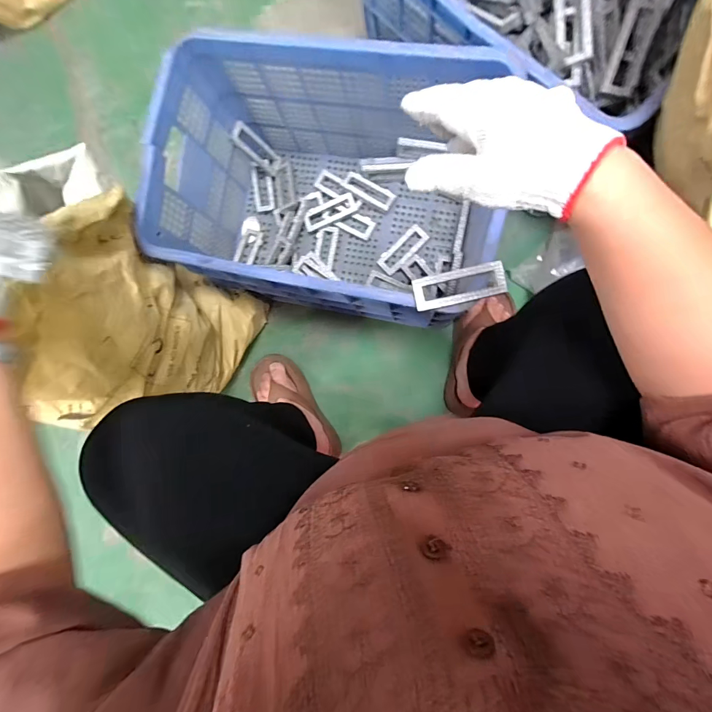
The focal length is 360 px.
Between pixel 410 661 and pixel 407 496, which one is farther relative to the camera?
pixel 407 496

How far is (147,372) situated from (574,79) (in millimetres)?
722

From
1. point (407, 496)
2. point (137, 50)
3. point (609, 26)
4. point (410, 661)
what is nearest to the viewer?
point (410, 661)

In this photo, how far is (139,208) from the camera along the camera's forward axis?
539 mm

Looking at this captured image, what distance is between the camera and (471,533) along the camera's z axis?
17.8cm

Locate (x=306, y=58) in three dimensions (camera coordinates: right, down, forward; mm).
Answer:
(-74, -444, 534)

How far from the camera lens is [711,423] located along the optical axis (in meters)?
0.210

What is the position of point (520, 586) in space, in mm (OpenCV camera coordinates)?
(74, 103, 160)

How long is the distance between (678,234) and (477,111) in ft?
0.505

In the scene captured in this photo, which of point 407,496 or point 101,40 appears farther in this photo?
point 101,40

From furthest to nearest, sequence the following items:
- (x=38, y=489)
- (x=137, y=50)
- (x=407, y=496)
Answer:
(x=137, y=50) > (x=38, y=489) > (x=407, y=496)

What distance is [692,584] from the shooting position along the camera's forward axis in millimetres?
138

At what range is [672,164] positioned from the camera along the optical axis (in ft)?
1.429

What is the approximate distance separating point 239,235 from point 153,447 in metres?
0.581

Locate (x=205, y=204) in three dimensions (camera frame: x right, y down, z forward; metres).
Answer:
(-0.285, -0.288, 0.676)

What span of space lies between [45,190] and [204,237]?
0.780 ft

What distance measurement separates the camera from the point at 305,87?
58.6 centimetres

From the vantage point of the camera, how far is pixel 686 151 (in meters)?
0.406

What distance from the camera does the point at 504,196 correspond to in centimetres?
24.7

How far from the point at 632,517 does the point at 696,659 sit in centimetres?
5.0

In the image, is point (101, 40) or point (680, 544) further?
point (101, 40)

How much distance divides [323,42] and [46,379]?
0.568 meters

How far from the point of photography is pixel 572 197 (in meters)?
0.223
